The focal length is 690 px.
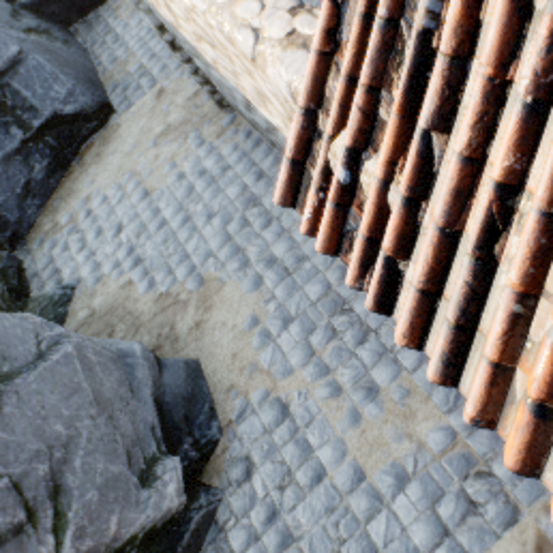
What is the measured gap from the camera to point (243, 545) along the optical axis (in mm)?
5592

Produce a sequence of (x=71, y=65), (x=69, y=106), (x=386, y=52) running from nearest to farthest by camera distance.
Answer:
1. (x=386, y=52)
2. (x=69, y=106)
3. (x=71, y=65)

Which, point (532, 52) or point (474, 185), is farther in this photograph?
point (474, 185)

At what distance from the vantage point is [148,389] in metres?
6.31

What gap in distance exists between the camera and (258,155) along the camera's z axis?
8135 millimetres

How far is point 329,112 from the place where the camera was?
8.43ft

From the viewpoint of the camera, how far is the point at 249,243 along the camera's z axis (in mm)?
7419

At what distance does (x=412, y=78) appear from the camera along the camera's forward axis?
6.76 ft

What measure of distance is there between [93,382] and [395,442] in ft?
8.34

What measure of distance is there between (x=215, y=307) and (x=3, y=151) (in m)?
4.45

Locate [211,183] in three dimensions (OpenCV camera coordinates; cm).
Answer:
(-73, -112, 833)

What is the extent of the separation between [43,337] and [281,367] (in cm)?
202

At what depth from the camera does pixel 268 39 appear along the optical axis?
11.5ft

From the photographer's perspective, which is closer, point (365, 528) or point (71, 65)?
point (365, 528)

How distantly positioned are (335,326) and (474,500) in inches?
80.5

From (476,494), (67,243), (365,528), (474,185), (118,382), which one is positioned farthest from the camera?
(67,243)

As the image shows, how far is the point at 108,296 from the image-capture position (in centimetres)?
822

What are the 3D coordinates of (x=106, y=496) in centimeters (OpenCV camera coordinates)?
(-123, 162, 529)

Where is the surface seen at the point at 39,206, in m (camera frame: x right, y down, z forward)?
(-3.22, -0.98, 9.99)

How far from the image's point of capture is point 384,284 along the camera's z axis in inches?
88.9

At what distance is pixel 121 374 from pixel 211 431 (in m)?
0.94

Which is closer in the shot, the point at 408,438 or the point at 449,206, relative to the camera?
the point at 449,206

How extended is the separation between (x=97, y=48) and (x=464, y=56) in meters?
11.2
